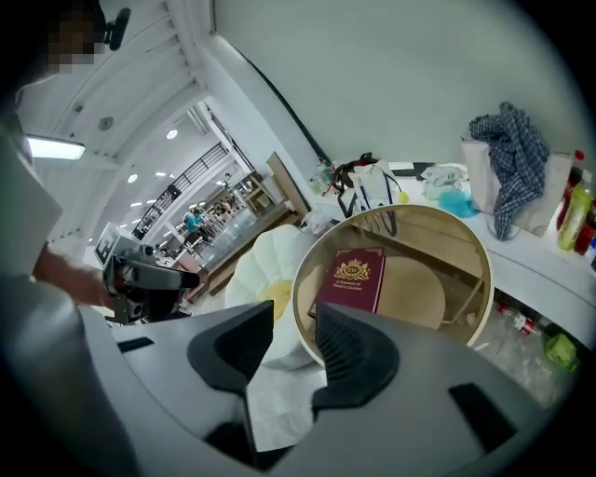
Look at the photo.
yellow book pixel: Not in view.
